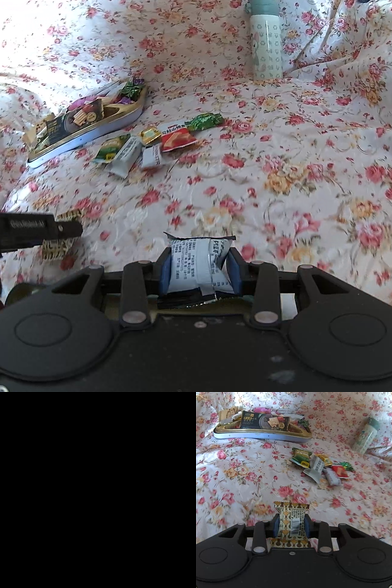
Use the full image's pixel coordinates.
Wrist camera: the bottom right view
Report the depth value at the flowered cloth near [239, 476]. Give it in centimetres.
20.0 cm

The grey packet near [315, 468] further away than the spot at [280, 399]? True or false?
false

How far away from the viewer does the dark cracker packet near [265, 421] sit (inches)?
10.1 in

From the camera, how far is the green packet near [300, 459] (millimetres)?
244 mm

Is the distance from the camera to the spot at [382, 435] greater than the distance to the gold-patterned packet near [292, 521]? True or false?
true

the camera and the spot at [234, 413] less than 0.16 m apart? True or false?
false

